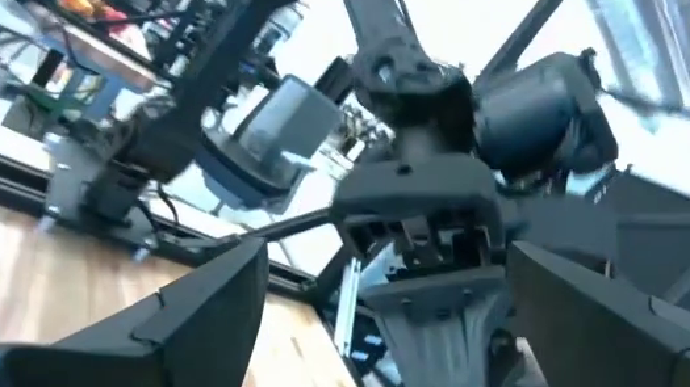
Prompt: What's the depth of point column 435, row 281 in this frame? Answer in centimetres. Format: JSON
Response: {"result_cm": 17.8}

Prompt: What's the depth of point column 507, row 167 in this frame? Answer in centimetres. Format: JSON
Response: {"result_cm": 24.8}

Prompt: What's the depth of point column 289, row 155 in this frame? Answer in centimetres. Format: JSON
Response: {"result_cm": 231.8}

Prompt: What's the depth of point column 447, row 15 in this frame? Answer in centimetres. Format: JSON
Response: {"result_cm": 306.5}

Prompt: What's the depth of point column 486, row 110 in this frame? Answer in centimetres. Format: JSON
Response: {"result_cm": 24.9}

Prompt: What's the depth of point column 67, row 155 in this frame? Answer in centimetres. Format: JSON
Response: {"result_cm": 56.2}

